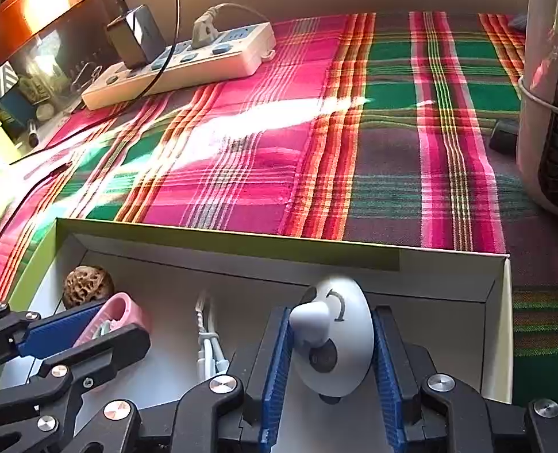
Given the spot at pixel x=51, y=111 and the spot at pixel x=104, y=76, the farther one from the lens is the spot at pixel x=51, y=111.
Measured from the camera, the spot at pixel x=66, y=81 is 46 cm away.
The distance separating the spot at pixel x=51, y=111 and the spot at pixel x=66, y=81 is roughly 5 cm.
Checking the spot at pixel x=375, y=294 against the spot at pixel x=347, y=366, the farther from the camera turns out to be the spot at pixel x=375, y=294.
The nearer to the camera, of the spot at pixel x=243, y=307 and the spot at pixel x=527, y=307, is the spot at pixel x=527, y=307.
